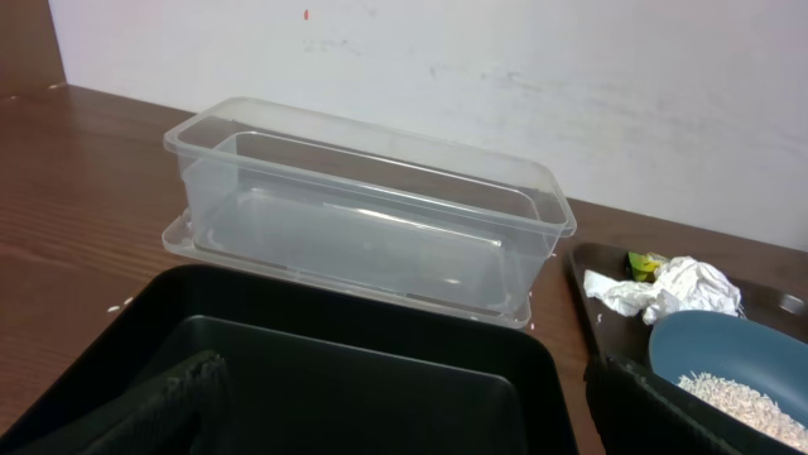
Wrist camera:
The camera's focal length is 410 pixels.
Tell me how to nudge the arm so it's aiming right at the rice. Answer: For a straight-on approach to the rice, shift the end effector 10.5 inches to the right and 7.6 inches down.
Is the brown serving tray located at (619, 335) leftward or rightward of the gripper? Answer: To bring the tool in line with the brown serving tray, nudge it right.
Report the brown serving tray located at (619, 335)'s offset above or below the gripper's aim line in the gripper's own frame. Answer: The TCP, moving up or down in the gripper frame to center on the brown serving tray located at (619, 335), needs to go 7.0 inches down.
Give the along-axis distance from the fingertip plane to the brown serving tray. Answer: Depth-wise, along the approach, the brown serving tray lies in front of the fingers by 8.6 inches.
